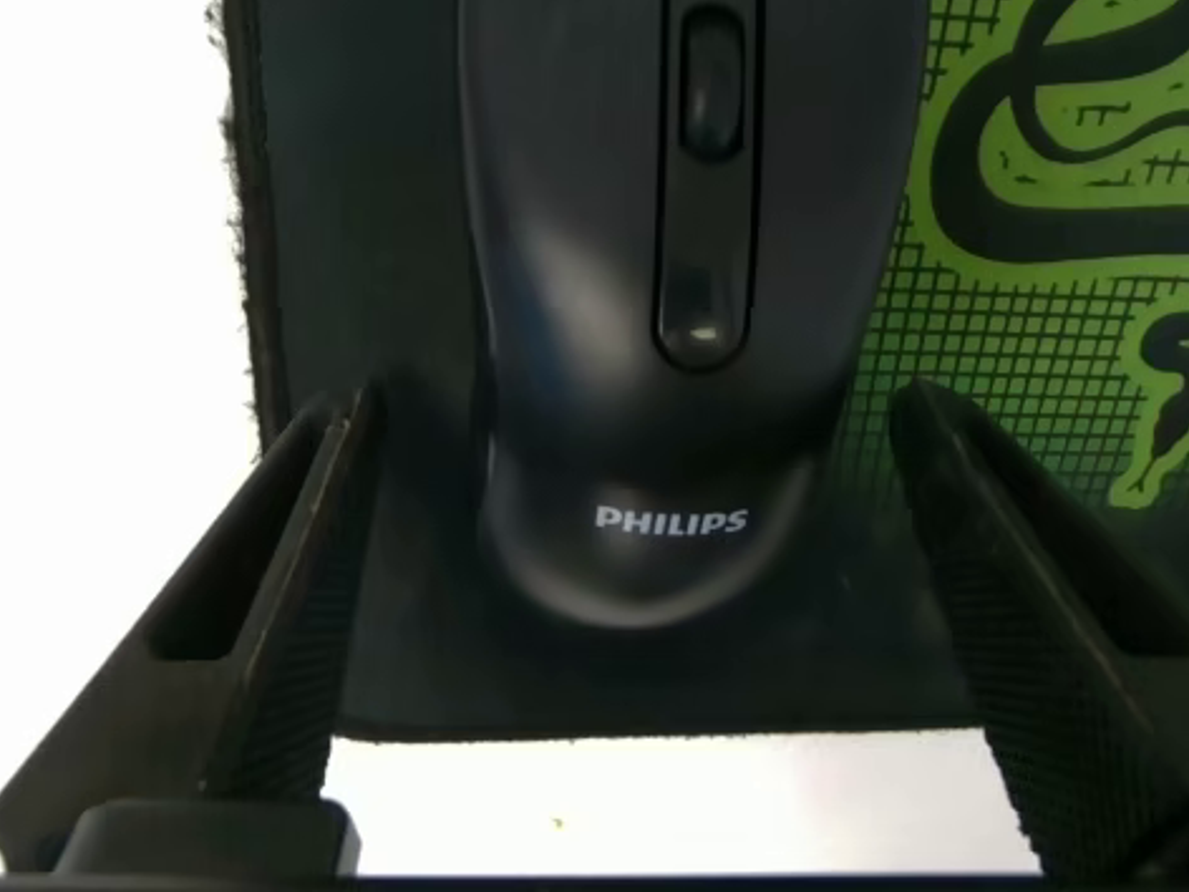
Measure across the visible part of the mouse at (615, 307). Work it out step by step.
True size ≈ 4.9 cm
Edge pixels: (477, 307), (870, 307)
Size in pixels = 870 - 477 = 393 px
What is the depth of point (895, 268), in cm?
13.3
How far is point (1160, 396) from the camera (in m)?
0.146
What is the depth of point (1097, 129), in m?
0.127
